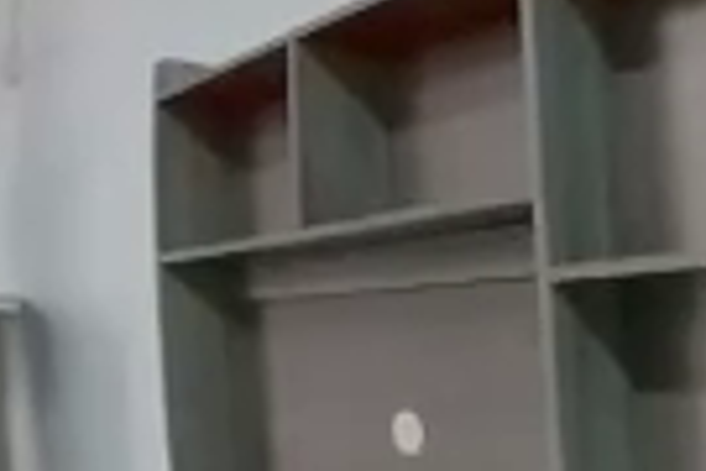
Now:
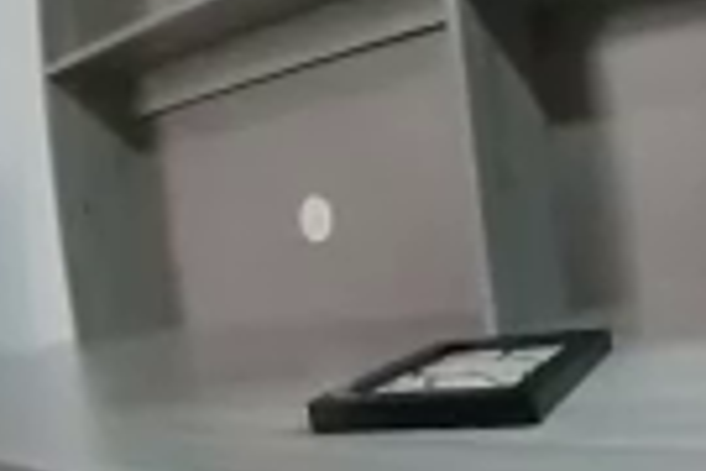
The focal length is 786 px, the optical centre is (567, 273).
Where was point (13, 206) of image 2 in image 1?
[121, 359]
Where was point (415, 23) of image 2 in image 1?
[511, 271]
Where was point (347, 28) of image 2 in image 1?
[446, 264]
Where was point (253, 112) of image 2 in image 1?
[353, 315]
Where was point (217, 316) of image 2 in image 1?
out of view
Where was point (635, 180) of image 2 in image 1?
out of view
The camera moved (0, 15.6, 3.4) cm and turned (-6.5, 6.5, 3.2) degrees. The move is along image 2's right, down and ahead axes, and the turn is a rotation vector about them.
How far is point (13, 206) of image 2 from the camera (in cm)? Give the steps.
In image 1: (121, 359)
Lens distortion: too large to triangulate
Estimated depth ≈ 116.8 cm
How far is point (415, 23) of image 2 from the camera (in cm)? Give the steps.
In image 1: (511, 271)
Lens distortion: too large to triangulate
Estimated depth ≈ 73.5 cm
